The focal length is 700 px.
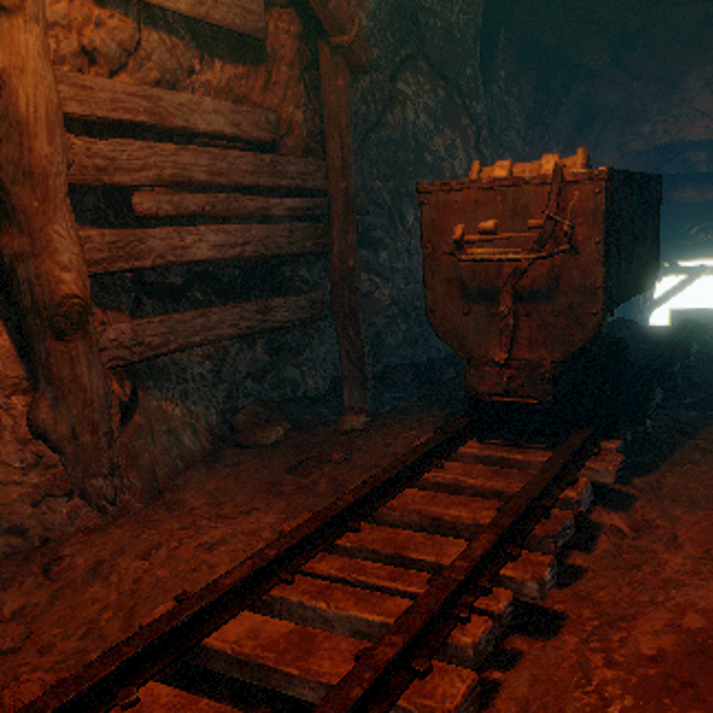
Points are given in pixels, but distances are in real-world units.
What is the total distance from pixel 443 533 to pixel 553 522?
50cm

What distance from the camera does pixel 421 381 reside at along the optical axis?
7195 mm

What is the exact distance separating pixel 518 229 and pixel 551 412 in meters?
1.40

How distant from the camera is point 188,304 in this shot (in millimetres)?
5294

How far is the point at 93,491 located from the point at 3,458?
44cm

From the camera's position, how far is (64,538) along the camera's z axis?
3.63 metres

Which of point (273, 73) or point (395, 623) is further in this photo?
point (273, 73)

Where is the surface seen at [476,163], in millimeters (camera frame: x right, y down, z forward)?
(685, -1054, 3950)

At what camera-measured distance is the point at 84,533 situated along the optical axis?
3.66 m

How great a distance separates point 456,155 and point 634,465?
533 centimetres

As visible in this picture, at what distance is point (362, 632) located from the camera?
233cm

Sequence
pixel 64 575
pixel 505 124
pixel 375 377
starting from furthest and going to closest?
pixel 505 124, pixel 375 377, pixel 64 575

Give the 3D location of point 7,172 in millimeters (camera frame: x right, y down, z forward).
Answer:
(-1567, -819, 3452)

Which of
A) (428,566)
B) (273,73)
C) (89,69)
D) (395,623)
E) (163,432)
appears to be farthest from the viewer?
(273,73)

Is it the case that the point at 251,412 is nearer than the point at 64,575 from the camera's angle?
No

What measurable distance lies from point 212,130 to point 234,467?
7.25 feet

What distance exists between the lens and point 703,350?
23.0 ft

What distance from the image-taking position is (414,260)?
808 cm

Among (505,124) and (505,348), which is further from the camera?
(505,124)

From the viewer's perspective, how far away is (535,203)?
3493 mm

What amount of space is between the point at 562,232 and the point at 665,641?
1969mm

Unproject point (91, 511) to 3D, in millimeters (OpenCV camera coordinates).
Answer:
(-1351, 819, 3743)

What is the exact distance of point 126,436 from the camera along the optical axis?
4.16 meters
